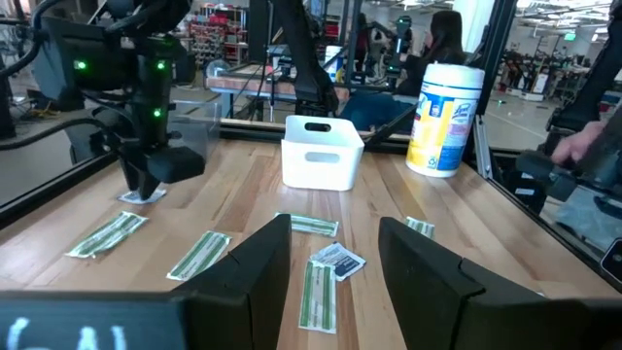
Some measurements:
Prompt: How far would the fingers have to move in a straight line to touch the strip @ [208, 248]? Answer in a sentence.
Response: From the end effector fingertips to the strip @ [208, 248] it is 30.2 cm.

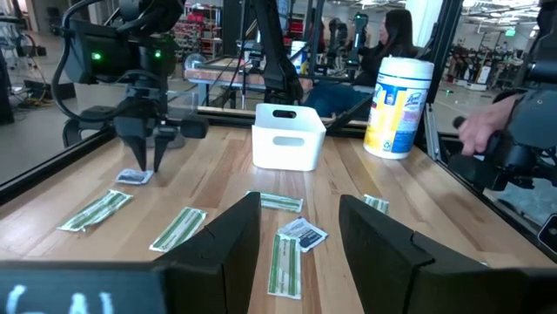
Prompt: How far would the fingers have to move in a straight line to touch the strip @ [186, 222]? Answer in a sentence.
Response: From the end effector fingertips to the strip @ [186, 222] it is 30.3 cm.

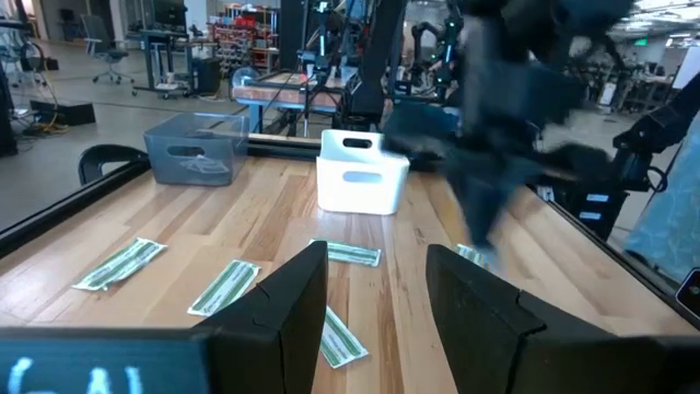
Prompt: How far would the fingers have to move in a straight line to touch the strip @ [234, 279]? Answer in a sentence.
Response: From the end effector fingertips to the strip @ [234, 279] it is 30.3 cm.

